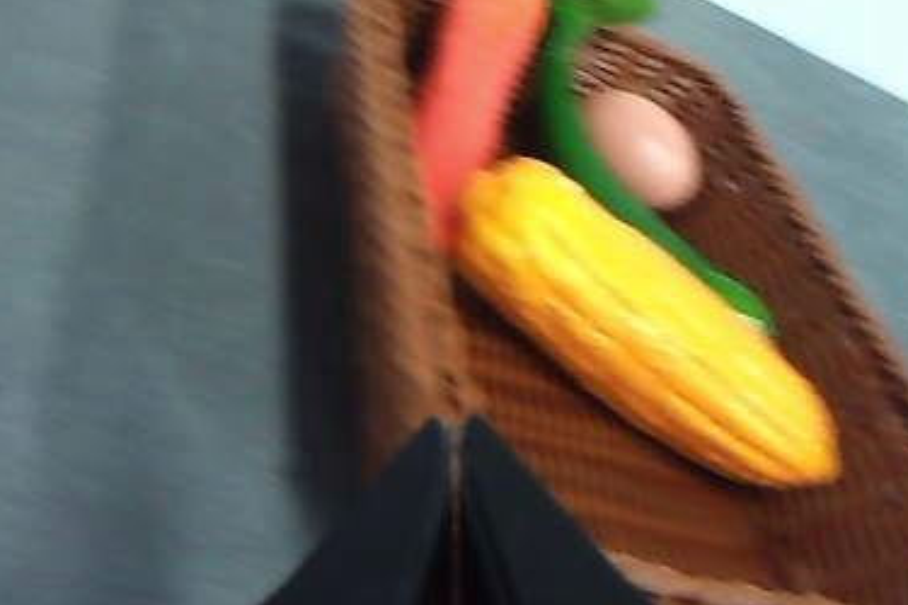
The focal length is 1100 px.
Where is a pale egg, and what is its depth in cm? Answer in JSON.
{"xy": [645, 146], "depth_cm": 43.5}
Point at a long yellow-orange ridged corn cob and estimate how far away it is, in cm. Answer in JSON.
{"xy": [645, 318], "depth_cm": 31.4}
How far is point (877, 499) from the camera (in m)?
0.331
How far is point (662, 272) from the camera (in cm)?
32.7
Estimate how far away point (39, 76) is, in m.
0.336
